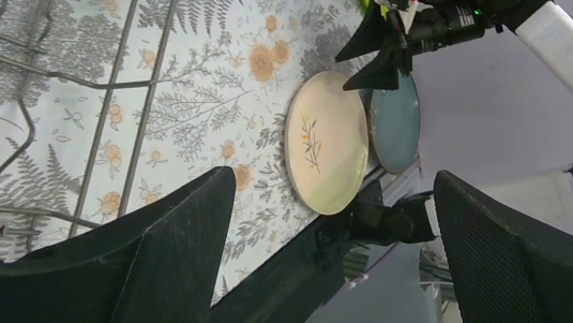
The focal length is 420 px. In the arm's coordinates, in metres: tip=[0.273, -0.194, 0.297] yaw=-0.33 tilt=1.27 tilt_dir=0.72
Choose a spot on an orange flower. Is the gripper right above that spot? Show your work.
Orange flower: pixel (260, 56)
Where the gripper would land: (3, 169)
Error right in the picture ≈ 0.255 m
Error up in the picture ≈ 0.139 m
Picture right, in the arm's axes = (cos(yaw), sin(yaw)) = (cos(-0.33), sin(-0.33)) = (0.946, -0.324)
Picture up, in the arm's axes = (-sin(yaw), cos(yaw)) = (0.324, 0.946)
Move = error right × picture right + error up × picture up = 0.255 × (0.946, -0.324) + 0.139 × (0.324, 0.946) = (0.286, 0.049) m
Goal = tip + move = (0.273, -0.194) + (0.286, 0.049) = (0.559, -0.145) m
Distance to move = √(0.286² + 0.049²) = 0.290 m
Lined up (within 0.02 m)? 0.290 ≥ 0.02, so no
